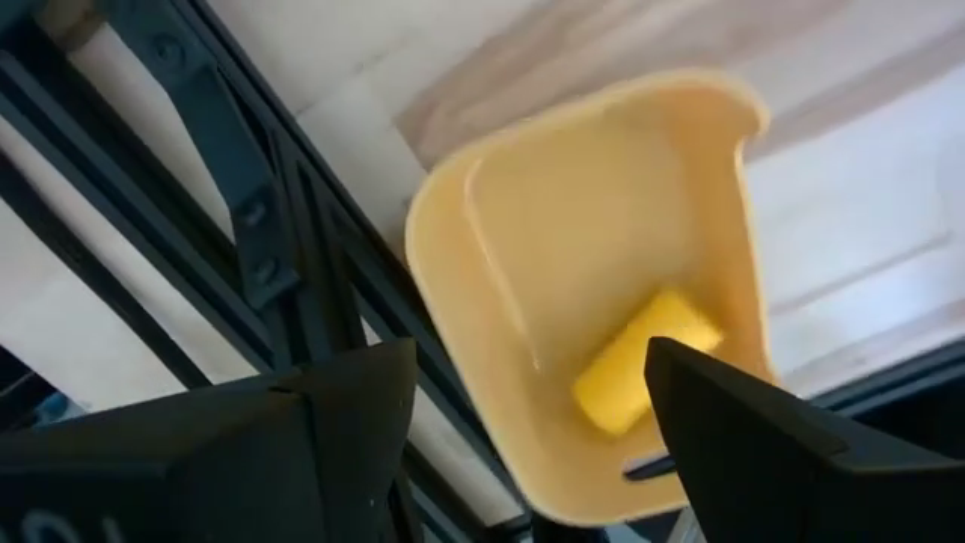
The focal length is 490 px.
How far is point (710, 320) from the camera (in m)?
0.21
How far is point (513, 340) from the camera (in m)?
0.22
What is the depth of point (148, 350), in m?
0.23
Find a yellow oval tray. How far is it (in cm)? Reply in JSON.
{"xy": [496, 227], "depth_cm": 20.5}
